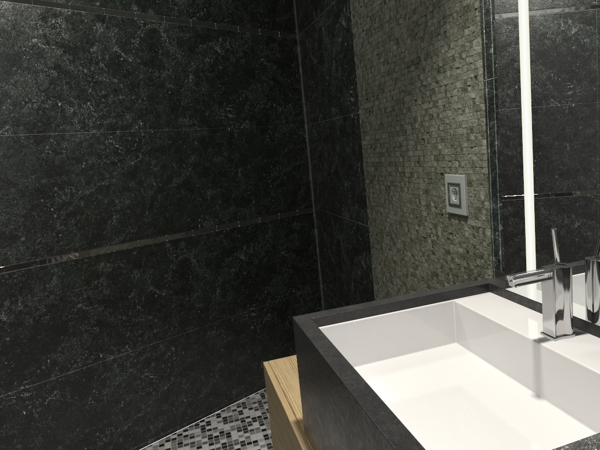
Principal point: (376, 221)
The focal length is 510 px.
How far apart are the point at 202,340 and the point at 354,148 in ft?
4.59

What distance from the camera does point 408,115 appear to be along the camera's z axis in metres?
1.94

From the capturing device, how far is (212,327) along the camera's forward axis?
9.63 feet

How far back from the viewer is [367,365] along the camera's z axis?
135 centimetres

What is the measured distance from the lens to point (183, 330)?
9.20ft

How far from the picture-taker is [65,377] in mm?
2375

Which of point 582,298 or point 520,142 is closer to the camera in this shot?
point 582,298

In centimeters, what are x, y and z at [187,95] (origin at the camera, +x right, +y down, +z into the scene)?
(-102, -68, 276)

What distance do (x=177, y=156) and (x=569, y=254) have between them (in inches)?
87.1

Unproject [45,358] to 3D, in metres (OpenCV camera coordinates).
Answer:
(-1.50, 0.62, 2.31)

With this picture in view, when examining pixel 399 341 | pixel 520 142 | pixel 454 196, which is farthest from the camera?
pixel 454 196

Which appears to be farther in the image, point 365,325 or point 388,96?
point 388,96

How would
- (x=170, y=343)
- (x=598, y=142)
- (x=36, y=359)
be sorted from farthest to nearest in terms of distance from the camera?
(x=170, y=343) → (x=36, y=359) → (x=598, y=142)

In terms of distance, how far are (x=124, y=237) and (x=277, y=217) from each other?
0.94 meters

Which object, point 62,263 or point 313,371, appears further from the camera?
point 62,263

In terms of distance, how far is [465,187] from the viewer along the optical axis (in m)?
1.61

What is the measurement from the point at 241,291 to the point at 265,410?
0.70 metres

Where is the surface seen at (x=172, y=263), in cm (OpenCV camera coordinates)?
(-109, 23, 274)

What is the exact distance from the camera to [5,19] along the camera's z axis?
2.15 meters

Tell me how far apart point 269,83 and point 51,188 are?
53.8 inches

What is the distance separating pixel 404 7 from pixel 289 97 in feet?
5.12

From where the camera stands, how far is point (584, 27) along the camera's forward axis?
3.41 ft

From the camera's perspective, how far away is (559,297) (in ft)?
3.64
